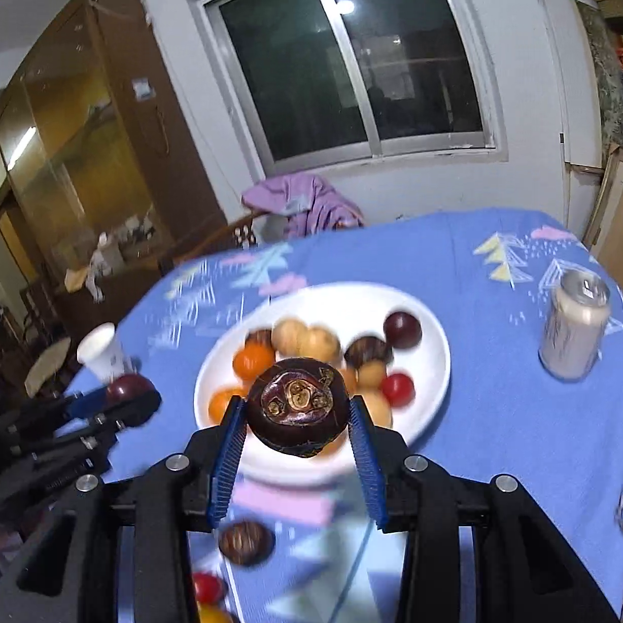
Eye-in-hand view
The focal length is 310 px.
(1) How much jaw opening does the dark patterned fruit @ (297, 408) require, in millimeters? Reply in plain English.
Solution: Measured across, the dark patterned fruit @ (297, 408) comes to 42mm.
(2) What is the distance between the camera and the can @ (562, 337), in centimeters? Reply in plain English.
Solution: From where the picture was taken, the can @ (562, 337) is about 19.9cm away.
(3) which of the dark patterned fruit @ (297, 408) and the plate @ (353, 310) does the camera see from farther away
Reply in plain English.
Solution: Checking the dark patterned fruit @ (297, 408) against the plate @ (353, 310), the farther from the camera turns out to be the plate.
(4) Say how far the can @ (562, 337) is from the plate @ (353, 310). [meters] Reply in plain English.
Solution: The segment joining the can @ (562, 337) and the plate @ (353, 310) has a length of 0.238m.
